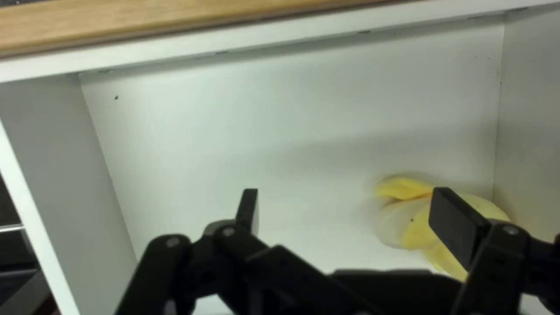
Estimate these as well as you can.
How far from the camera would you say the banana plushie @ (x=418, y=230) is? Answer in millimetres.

Roughly 260 mm from the viewpoint.

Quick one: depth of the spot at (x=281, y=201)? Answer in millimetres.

About 319 mm.

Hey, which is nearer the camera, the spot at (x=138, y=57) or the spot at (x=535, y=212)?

I'd say the spot at (x=138, y=57).

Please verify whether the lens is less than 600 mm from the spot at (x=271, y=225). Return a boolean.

true

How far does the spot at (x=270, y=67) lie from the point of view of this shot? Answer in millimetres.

The spot at (x=270, y=67) sits about 281 mm away.

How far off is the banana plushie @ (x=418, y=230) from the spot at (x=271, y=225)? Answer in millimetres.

About 139 mm, straight-line.

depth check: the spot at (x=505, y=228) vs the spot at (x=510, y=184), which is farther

It's the spot at (x=510, y=184).

